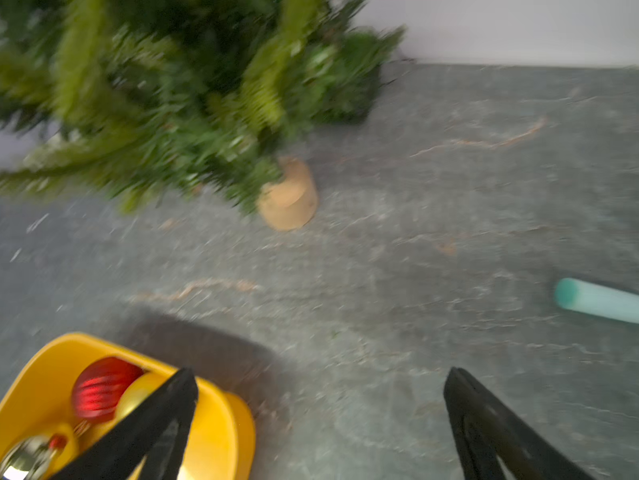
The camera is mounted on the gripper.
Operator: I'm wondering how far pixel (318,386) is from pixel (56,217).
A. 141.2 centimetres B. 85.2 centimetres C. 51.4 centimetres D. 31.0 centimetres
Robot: C
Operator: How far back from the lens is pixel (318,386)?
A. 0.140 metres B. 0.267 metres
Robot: B
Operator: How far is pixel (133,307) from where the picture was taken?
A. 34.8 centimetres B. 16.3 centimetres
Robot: A
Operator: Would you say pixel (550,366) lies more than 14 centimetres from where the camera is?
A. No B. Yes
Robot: B
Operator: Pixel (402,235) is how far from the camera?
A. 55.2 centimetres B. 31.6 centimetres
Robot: B
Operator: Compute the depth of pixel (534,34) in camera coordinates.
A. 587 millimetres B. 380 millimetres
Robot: B
